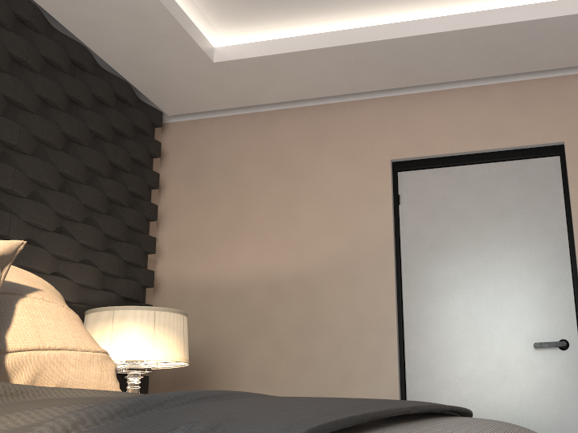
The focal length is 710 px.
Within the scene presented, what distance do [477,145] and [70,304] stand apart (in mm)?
2299

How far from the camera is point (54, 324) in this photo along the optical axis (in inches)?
66.3

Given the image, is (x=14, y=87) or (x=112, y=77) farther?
(x=112, y=77)

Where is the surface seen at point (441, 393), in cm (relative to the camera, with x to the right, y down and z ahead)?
(82, 95, 372)

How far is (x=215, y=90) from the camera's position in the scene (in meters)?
4.25

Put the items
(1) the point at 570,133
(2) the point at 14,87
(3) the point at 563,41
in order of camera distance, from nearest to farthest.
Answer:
1. (2) the point at 14,87
2. (3) the point at 563,41
3. (1) the point at 570,133

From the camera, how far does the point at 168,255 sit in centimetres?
444

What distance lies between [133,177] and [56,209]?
721mm

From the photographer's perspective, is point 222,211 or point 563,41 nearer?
point 563,41

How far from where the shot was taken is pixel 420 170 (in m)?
4.10

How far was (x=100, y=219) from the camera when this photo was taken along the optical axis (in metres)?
3.83

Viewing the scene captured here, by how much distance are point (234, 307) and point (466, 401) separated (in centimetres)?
144

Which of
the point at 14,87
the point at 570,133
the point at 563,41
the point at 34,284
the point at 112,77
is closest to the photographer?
the point at 34,284

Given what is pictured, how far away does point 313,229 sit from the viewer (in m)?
4.17

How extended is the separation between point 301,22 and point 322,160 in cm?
83

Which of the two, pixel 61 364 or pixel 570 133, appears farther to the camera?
pixel 570 133

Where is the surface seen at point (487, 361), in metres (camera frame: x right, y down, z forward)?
(1.06, 0.78, 3.68)

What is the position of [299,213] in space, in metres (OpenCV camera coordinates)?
(0.07, -0.02, 4.23)

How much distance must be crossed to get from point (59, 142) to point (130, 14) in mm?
690

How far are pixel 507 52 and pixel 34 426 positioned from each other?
11.5 feet

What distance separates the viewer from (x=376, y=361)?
3.83 m

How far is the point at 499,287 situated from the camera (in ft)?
12.3

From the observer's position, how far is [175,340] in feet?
10.3
